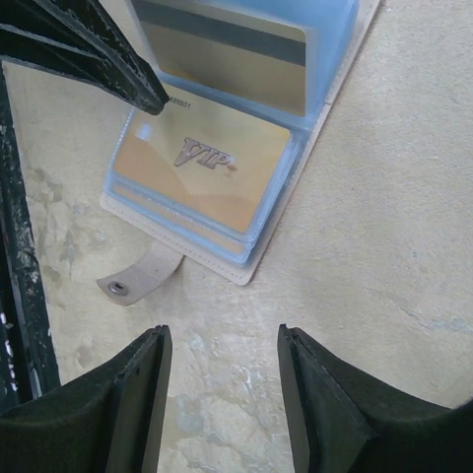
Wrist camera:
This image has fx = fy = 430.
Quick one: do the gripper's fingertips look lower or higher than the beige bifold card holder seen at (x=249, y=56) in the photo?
lower
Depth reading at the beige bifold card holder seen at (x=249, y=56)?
roughly 19.2 cm
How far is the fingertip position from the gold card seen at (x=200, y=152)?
roughly 11.0 cm
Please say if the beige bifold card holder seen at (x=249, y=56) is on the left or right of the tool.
right
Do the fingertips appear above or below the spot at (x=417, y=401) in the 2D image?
above
